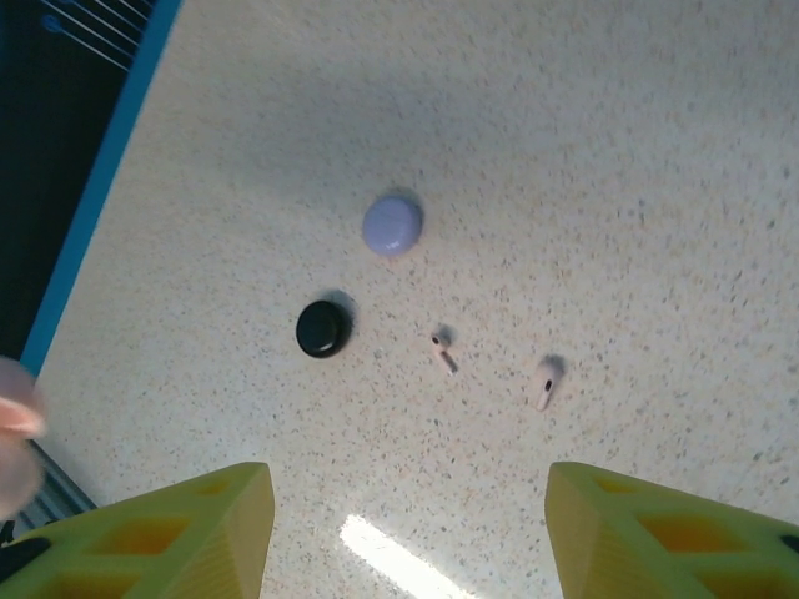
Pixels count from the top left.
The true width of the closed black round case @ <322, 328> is 4.6 centimetres.
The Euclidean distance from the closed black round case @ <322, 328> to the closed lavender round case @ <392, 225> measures 10.1 centimetres.
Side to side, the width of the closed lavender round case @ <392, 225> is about 5.0 centimetres.
